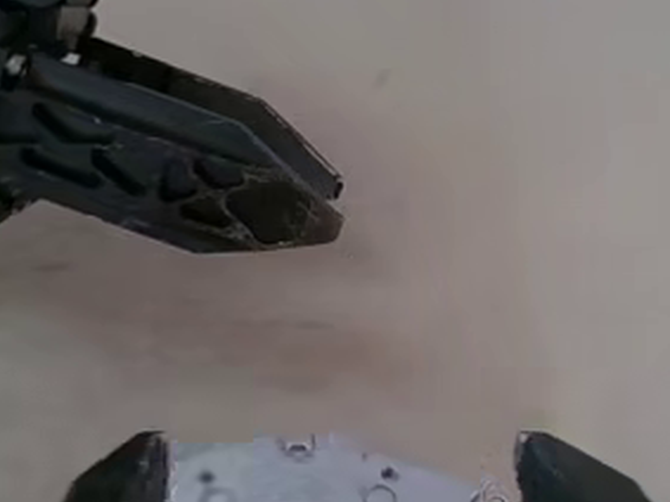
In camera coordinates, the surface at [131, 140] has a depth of 0.175 meters.
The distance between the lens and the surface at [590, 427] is 0.205 meters.
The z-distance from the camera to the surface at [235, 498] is 0.122 meters.
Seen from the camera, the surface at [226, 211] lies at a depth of 0.185 meters.
